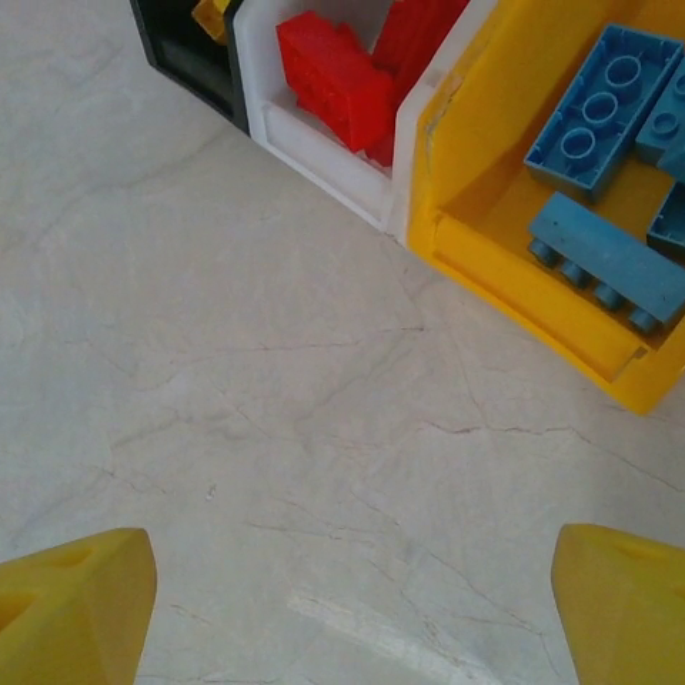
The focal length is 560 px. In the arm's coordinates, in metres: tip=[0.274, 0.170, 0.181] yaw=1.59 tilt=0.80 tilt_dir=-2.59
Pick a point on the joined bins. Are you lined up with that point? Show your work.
Joined bins: pixel (328, 171)
Where the gripper would land if it went straight down: (539, 496)
Gap right in the image ≈ -0.080 m
Gap up in the image ≈ 0.156 m
Image right, in the arm's axes = (cos(yaw), sin(yaw)) = (cos(1.59), sin(1.59)) = (-0.019, 1.000)
Image up, in the arm's axes = (-sin(yaw), cos(yaw)) = (-1.000, -0.019)
Move = gap right × image right + gap up × image up = -0.080 × (-0.019, 1.000) + 0.156 × (-1.000, -0.019) = (-0.154, -0.083) m
Goal = tip + move = (0.274, 0.170) + (-0.154, -0.083) = (0.120, 0.087) m
Distance to move = √((-0.154)² + (-0.083)²) = 0.175 m
Lined up (within 0.02 m)? 0.175 ≥ 0.02, so no
